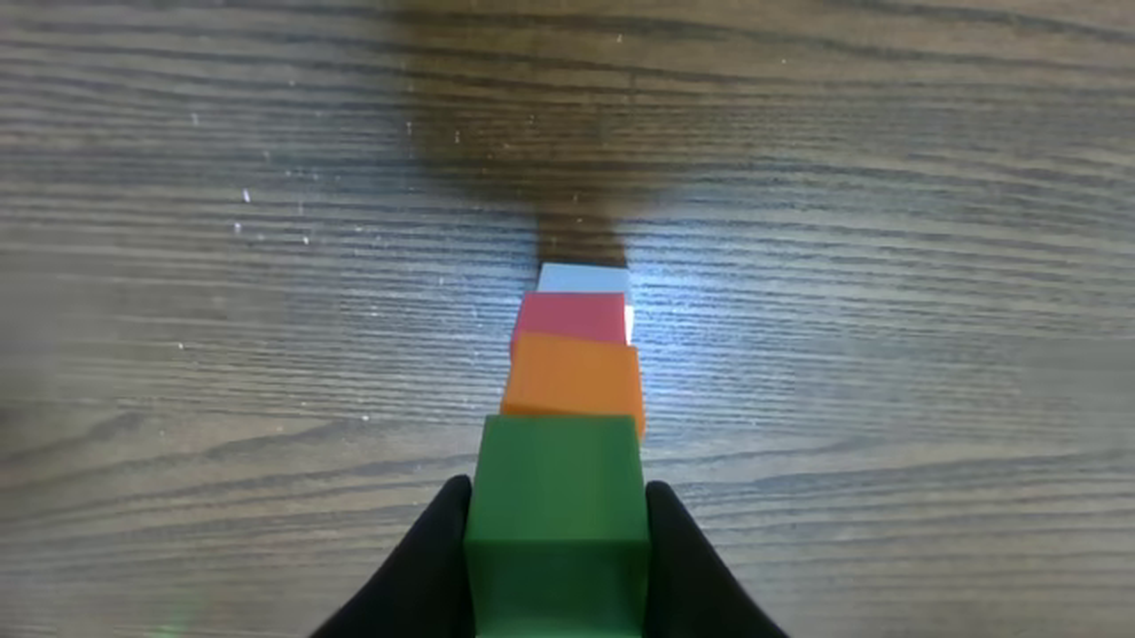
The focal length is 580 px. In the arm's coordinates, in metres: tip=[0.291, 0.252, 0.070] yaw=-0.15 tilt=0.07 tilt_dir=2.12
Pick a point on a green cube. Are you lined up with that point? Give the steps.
Green cube: at (557, 534)
Where the gripper would land: (566, 503)
Gap right in the image ≈ -0.001 m
Gap up in the image ≈ 0.011 m (as if seen from straight overhead; perspective puts the point's pixel below the landing spot)
Image right, in the arm's axes = (cos(yaw), sin(yaw)) = (cos(-0.15), sin(-0.15)) = (0.989, -0.149)
Image up, in the arm's axes = (-sin(yaw), cos(yaw)) = (0.149, 0.989)
Move = gap right * image right + gap up * image up = -0.001 * (0.989, -0.149) + 0.011 * (0.149, 0.989) = (0.001, 0.011) m
Goal = tip + move = (0.291, 0.252) + (0.001, 0.011) = (0.292, 0.263) m
Distance to move = sqrt(0.001^2 + 0.011^2) = 0.011 m
Lined up (within 0.02 m)? 0.011 < 0.02, so yes
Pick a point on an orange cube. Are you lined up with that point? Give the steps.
Orange cube: at (573, 378)
Where the gripper would land: (566, 503)
Gap right in the image ≈ 0.000 m
Gap up in the image ≈ 0.011 m
Image right, in the arm's axes = (cos(yaw), sin(yaw)) = (cos(-0.15), sin(-0.15)) = (0.989, -0.149)
Image up, in the arm's axes = (-sin(yaw), cos(yaw)) = (0.149, 0.989)
Move = gap right * image right + gap up * image up = 0.000 * (0.989, -0.149) + 0.011 * (0.149, 0.989) = (0.002, 0.011) m
Goal = tip + move = (0.291, 0.252) + (0.002, 0.011) = (0.293, 0.263) m
Distance to move = sqrt(0.002^2 + 0.011^2) = 0.011 m
Lined up (within 0.02 m)? 0.011 < 0.02, so yes
